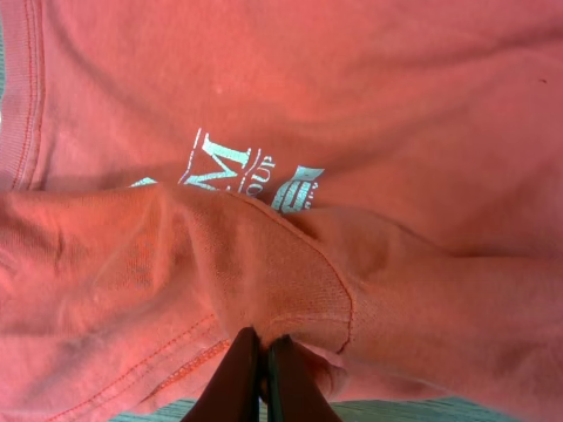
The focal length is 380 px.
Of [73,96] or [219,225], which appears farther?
[73,96]

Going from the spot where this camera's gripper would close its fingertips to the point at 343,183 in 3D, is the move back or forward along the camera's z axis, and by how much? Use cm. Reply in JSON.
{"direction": "forward", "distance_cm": 8.3}

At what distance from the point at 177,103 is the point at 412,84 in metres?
0.109

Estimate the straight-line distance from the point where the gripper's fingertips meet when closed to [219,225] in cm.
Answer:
6.7

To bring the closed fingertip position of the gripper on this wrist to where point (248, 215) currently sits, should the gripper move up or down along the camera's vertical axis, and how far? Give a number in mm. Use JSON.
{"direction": "up", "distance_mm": 32}

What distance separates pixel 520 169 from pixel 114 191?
0.620ft

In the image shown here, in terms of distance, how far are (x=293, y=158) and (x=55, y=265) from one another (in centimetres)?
12.3

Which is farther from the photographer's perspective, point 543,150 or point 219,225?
point 543,150

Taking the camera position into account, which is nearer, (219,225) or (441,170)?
(219,225)

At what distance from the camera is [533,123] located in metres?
0.177

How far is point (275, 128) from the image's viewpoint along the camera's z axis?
17.9 cm

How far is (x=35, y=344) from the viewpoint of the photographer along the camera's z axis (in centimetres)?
16.9

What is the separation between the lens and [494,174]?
0.179 meters

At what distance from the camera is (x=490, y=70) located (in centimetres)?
17.5

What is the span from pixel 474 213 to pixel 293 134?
0.092 m

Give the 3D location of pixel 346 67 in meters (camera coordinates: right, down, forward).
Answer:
(0.030, -0.066, 0.175)

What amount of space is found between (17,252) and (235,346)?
0.146 metres

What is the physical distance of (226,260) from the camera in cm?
14.4

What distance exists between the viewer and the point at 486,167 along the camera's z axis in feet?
0.586

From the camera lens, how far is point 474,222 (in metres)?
0.180

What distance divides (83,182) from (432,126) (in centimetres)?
16.9

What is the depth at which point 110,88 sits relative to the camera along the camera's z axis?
0.180m

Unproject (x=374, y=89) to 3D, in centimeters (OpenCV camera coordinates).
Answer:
(4.3, -5.6, 17.6)

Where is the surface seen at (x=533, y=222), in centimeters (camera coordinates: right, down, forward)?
(11.6, 0.5, 18.0)

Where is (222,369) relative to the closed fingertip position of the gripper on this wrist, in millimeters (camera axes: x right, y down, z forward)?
(-6, -4, -24)
